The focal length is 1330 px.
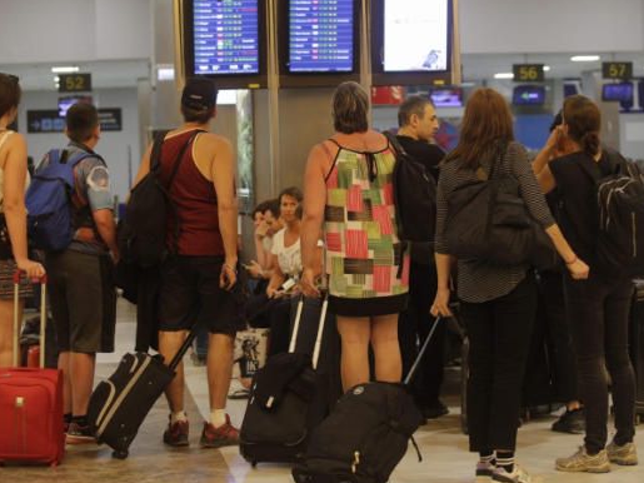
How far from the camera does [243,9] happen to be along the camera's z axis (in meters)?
8.97

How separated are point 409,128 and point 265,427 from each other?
199cm

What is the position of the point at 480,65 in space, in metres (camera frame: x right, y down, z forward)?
(3.55, -3.93, 29.78)

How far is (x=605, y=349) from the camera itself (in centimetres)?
545

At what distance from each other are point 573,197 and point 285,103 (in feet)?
12.2

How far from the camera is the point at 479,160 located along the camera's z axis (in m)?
5.04

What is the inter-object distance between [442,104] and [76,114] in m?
26.0

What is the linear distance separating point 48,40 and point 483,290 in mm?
18736

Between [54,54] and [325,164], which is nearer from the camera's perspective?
[325,164]

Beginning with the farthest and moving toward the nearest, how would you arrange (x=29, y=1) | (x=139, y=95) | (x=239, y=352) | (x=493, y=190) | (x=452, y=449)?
(x=139, y=95) → (x=29, y=1) → (x=239, y=352) → (x=452, y=449) → (x=493, y=190)

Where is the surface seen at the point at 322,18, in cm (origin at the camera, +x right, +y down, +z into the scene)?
(0, -149, 885)

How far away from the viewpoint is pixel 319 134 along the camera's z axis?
8798mm

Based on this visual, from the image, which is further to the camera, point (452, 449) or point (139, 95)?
point (139, 95)

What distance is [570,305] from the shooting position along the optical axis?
213 inches

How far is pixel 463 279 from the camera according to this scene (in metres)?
5.08

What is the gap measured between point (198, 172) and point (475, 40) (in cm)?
1900

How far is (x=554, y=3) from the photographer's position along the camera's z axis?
24380 mm

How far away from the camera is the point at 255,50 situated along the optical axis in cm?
893

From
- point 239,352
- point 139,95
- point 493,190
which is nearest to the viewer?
point 493,190

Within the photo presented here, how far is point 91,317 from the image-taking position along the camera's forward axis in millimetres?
6223

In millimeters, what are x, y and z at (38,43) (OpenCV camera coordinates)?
(-4844, -3382, 22631)

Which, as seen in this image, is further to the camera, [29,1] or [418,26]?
[29,1]

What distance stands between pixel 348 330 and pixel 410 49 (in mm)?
3811
